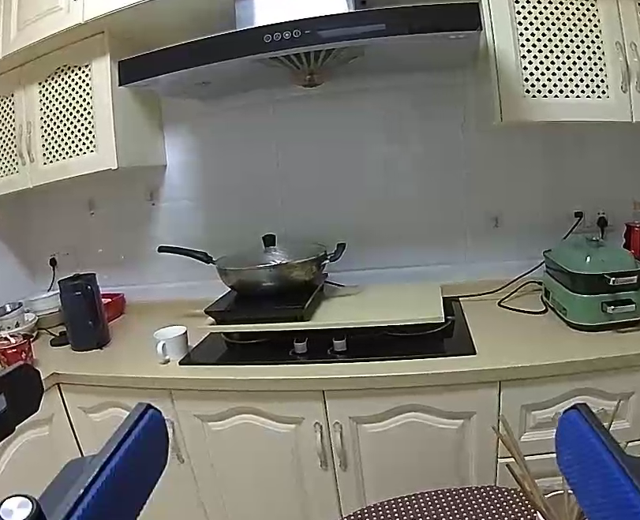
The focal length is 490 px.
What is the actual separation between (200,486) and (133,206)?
1.012 metres

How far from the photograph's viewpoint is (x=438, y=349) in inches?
44.27

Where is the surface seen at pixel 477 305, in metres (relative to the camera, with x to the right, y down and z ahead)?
(0.467, 0.135, 1.389)

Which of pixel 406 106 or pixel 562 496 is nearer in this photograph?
pixel 562 496

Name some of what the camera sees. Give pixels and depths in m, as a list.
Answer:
- black hob [331,343]: 1.173 m
- range hood [300,46]: 0.999 m
- lidded wok [274,267]: 1.248 m
- green cooker [597,284]: 1.034 m
- white mug [171,343]: 1.224 m

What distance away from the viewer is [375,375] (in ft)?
3.402

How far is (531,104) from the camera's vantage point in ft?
3.574

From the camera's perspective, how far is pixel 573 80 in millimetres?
1053

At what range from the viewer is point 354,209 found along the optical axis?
61.10 inches

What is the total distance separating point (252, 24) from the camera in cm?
112.0

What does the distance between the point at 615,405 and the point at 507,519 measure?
20.62 inches

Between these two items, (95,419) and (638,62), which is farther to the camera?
(95,419)

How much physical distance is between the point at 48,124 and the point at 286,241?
2.891ft

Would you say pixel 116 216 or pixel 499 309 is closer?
pixel 499 309

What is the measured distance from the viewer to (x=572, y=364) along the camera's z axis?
94.8cm

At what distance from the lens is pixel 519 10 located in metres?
1.040

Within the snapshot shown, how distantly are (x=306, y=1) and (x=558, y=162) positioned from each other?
0.901 metres

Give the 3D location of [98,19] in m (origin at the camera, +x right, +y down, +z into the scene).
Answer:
(-0.641, -0.680, 1.159)
